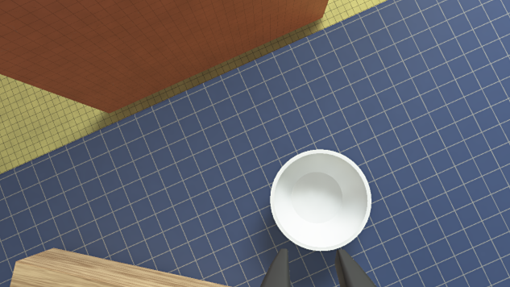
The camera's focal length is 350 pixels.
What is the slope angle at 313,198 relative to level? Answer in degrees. approx. 0°
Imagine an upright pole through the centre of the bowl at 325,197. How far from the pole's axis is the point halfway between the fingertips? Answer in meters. approx. 0.027 m
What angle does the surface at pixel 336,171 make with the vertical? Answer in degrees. approx. 41°
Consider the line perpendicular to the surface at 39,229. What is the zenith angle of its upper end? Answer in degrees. approx. 0°
